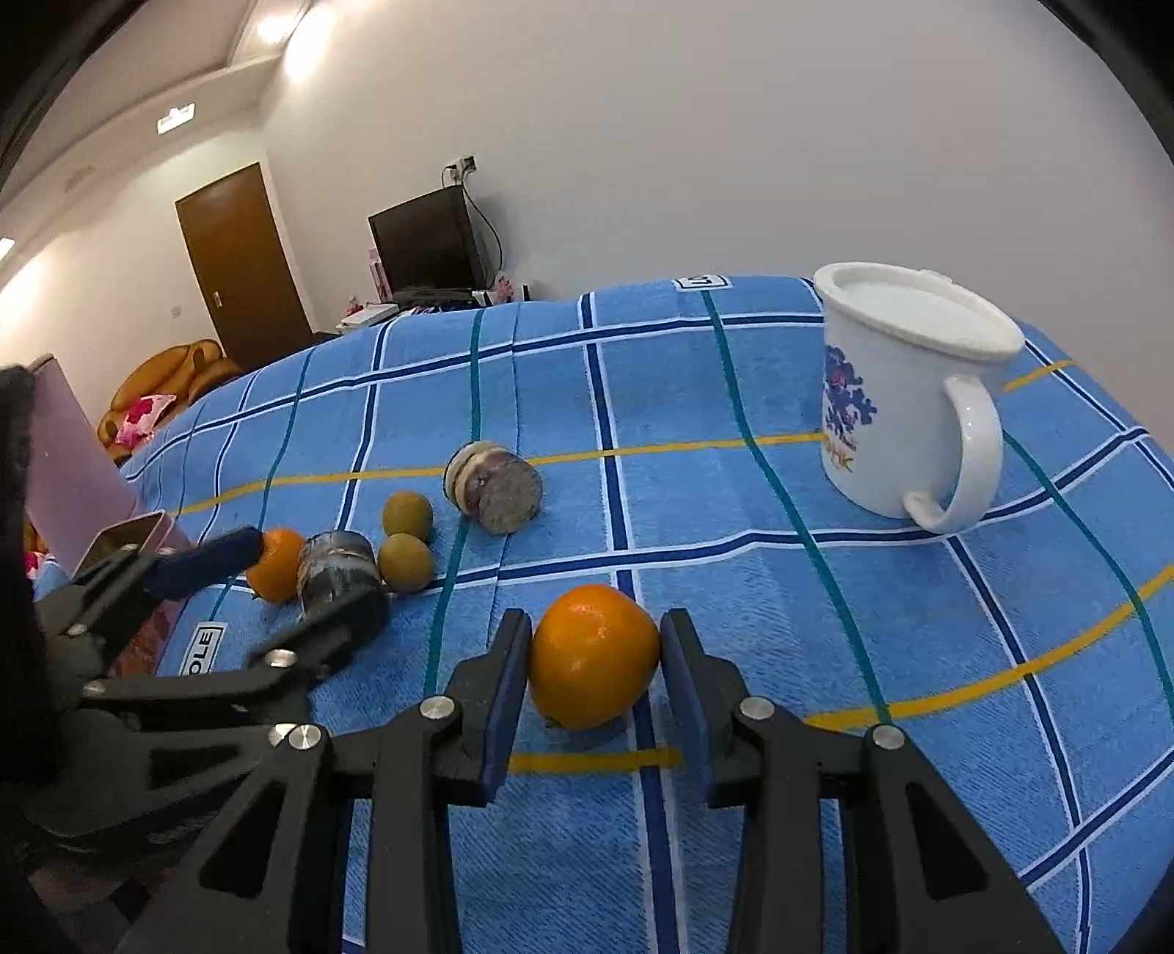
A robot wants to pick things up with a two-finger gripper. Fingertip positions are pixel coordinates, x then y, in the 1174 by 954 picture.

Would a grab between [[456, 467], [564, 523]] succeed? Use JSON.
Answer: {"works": true}

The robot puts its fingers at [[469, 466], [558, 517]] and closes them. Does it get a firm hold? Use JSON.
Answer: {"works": true}

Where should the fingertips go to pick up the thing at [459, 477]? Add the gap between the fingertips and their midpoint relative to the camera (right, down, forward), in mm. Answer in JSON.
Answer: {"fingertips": [[425, 545], [547, 458]], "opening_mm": 75, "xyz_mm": [-48, -3, 208]}

